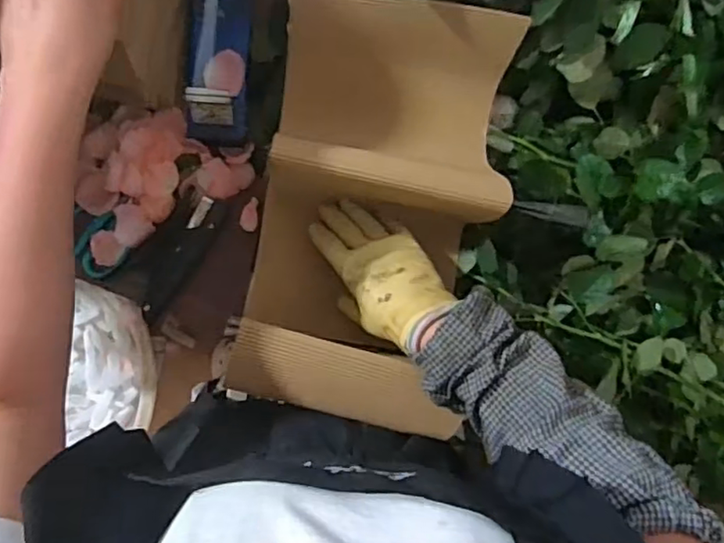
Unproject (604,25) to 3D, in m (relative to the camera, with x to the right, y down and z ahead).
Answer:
(0.228, -0.231, 0.623)

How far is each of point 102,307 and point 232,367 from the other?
3.285 ft

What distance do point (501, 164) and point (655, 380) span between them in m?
0.319

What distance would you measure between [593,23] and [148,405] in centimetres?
92.9

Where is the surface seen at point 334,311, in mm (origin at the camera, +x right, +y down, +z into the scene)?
(-30, 43, 658)

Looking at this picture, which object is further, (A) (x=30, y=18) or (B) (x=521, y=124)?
(B) (x=521, y=124)

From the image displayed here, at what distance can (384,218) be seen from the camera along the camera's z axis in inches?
25.37

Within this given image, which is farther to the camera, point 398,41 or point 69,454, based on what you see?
point 398,41

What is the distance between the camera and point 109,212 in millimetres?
668

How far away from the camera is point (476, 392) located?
49.6 cm

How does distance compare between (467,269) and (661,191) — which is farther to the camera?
(467,269)

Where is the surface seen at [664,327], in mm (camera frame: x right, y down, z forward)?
(350, 67, 740)

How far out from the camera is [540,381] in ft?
1.607

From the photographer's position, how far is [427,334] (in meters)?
0.519

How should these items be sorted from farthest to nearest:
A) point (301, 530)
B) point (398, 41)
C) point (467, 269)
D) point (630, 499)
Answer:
point (467, 269) → point (398, 41) → point (630, 499) → point (301, 530)

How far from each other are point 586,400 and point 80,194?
0.552 m

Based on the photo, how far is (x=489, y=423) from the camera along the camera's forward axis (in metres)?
0.496

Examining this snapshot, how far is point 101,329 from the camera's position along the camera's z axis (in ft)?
4.560

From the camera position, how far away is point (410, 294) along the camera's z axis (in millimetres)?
551

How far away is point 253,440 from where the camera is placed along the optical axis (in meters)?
0.536

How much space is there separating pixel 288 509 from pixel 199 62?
0.492 meters

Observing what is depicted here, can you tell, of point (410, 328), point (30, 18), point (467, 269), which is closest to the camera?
point (30, 18)

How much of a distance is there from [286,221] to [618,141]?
1.186ft
